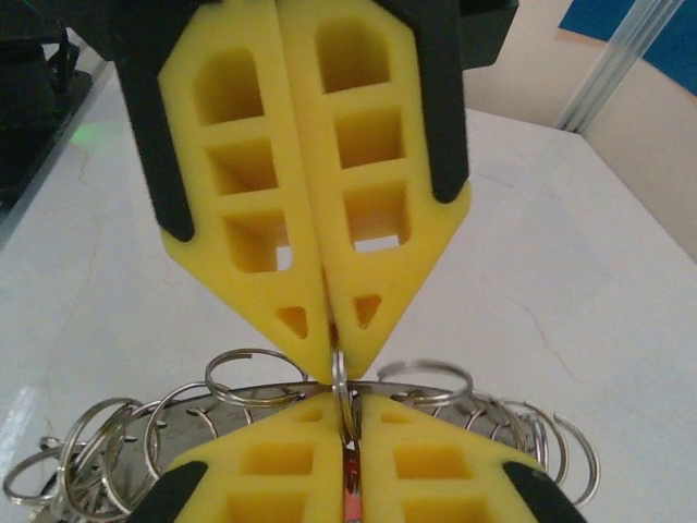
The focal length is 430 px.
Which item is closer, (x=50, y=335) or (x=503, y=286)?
(x=50, y=335)

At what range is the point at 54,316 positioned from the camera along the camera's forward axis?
259 mm

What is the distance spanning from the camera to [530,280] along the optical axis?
41.2 cm

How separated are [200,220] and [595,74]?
2.781ft

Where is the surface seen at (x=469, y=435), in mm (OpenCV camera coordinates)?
(21, 29, 72)

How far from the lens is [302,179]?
67 millimetres

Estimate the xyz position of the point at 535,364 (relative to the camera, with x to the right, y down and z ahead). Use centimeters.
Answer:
(15.0, 8.2, 33.9)

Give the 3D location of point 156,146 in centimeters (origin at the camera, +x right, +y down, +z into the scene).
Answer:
(-3.0, -1.8, 6.7)

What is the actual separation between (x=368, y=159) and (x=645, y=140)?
75.0 centimetres

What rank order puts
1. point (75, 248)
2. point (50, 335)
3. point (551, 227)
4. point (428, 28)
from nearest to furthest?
point (428, 28), point (50, 335), point (75, 248), point (551, 227)

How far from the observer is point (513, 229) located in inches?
18.37

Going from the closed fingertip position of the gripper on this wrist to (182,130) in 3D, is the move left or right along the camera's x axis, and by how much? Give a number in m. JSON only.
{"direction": "left", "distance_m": 0.027}

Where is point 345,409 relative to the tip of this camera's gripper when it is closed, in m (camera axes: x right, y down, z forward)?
(-0.001, -0.007, -0.017)

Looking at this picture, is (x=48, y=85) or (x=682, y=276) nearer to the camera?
(x=48, y=85)

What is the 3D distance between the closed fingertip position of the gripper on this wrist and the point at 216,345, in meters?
0.201

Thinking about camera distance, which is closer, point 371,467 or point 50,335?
point 371,467

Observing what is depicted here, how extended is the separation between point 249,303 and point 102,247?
0.280m

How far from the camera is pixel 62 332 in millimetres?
253

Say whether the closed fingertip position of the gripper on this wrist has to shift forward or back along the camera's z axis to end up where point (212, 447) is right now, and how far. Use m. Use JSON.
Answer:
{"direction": "back", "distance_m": 0.025}

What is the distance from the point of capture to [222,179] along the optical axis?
7.1 centimetres

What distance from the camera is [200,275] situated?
0.236 feet

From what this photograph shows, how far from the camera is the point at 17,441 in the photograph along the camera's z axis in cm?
21.0

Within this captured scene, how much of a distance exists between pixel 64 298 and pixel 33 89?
0.189m

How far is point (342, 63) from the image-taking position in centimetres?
7.0

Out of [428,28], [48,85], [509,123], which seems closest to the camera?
[428,28]

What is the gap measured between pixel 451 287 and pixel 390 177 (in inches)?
12.63
